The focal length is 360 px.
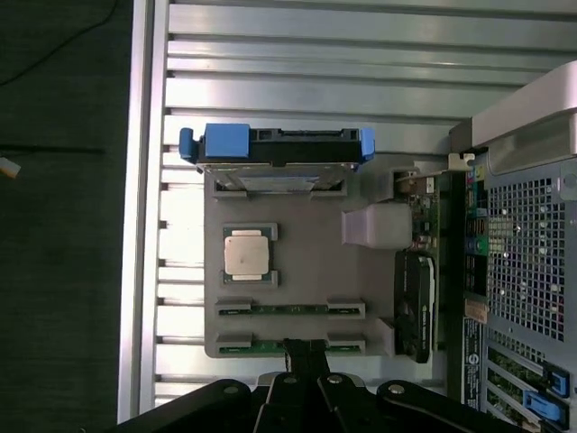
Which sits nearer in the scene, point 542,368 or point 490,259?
point 542,368

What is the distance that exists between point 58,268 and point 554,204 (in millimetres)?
1397

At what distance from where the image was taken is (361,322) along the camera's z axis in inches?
14.22

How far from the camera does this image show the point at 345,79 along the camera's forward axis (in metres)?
0.382

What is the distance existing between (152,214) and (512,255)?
0.336 metres

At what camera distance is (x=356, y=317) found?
34.2cm

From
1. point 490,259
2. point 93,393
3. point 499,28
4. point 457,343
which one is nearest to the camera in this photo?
point 490,259

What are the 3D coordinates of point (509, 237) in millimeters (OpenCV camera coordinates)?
(181, 14, 288)

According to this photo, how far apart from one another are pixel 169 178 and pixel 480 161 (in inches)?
12.16

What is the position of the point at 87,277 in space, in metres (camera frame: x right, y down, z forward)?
(-0.694, 0.196, 1.217)

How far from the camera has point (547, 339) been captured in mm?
244

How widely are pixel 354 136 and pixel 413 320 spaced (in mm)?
173

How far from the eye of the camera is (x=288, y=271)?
36.2 centimetres

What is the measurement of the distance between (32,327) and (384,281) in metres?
1.336

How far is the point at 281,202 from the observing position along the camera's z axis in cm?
36.4

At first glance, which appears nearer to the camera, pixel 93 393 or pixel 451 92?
pixel 451 92

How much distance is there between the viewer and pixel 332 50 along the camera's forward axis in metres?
0.380

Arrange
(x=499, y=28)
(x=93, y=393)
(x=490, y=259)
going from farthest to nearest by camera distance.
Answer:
(x=93, y=393) → (x=499, y=28) → (x=490, y=259)

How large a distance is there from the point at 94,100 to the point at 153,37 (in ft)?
3.440

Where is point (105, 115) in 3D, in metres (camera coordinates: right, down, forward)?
(-0.643, -0.371, 1.246)

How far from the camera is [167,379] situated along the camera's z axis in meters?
0.370

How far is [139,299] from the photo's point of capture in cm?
37.1

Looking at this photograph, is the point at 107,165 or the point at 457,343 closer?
the point at 457,343
